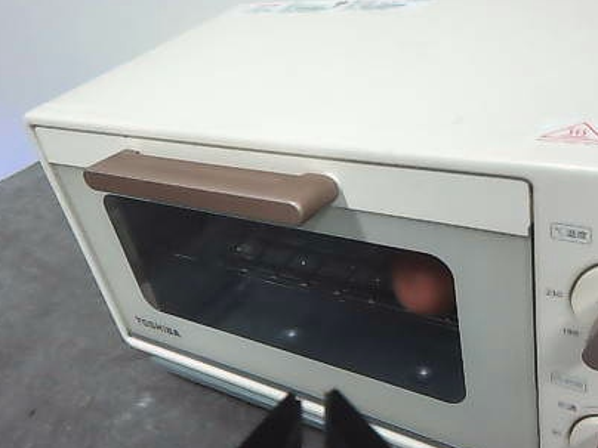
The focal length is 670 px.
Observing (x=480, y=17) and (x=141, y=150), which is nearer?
(x=141, y=150)

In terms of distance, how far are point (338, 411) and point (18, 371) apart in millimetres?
478

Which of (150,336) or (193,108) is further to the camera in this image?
(150,336)

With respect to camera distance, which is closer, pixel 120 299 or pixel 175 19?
pixel 120 299

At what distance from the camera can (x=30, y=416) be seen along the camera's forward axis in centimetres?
47.6

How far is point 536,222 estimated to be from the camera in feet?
0.76

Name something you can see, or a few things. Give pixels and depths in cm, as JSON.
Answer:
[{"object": "long beige handle", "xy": [212, 188], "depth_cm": 28.6}, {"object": "cream TOSHIBA toaster oven", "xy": [447, 93], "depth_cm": 28.9}]

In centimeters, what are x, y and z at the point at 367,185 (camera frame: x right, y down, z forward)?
(2.8, -1.5, 26.9)

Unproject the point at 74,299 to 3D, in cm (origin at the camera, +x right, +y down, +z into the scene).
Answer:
(-20.0, 6.8, 59.8)

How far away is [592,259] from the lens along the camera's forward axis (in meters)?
0.23

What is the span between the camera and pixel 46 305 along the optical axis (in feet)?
1.97

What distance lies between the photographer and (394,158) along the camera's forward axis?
0.833ft

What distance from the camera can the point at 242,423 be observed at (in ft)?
1.40

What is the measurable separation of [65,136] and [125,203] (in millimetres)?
52

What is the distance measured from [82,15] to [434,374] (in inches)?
27.62

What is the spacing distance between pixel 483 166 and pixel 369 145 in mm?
47

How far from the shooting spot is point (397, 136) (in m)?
0.26

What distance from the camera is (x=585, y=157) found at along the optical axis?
21.9cm
